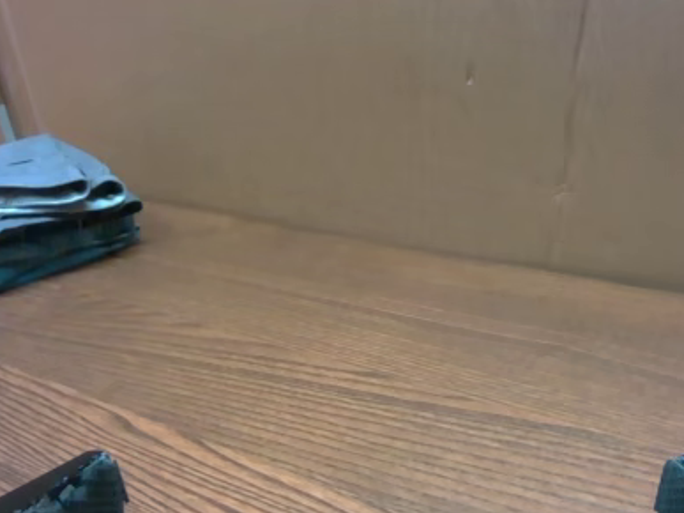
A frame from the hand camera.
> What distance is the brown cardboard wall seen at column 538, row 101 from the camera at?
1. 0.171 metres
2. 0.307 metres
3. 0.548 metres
3
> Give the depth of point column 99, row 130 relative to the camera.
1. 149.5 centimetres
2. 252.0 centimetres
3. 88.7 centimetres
3
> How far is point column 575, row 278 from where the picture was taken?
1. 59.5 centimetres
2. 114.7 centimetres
1
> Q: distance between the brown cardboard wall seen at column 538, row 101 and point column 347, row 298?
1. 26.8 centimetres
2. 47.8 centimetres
1
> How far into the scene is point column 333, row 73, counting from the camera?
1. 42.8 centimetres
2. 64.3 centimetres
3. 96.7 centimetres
2
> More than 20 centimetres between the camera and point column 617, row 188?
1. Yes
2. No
1
